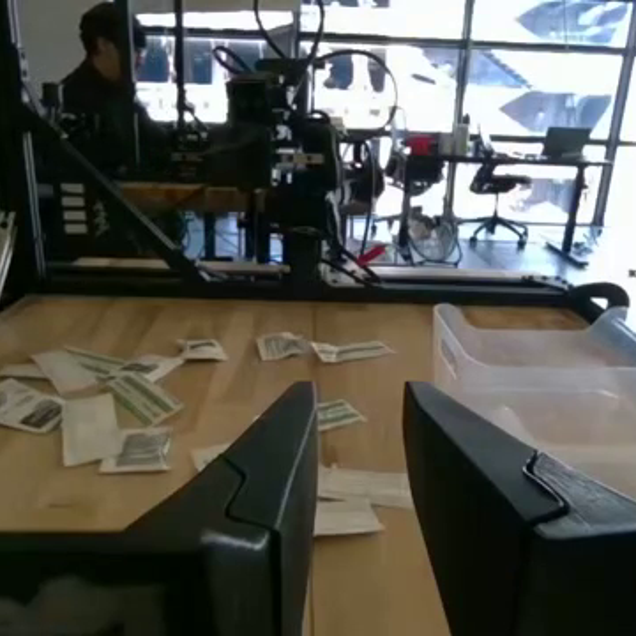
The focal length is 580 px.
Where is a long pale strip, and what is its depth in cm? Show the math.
Pixel: (92, 433)
Edge pixels: (62, 435), (117, 425)
Size in pixels = √((117 − 62)² + (435 − 425)²) = 56 px
Actual size ≈ 4.0 cm
Distance = focal length × actual size / size in pixels = 580 × 4.0 / 56 = 41.4 cm
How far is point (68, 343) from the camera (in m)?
0.603
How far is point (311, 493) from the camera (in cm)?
8.5
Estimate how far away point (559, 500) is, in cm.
6.3
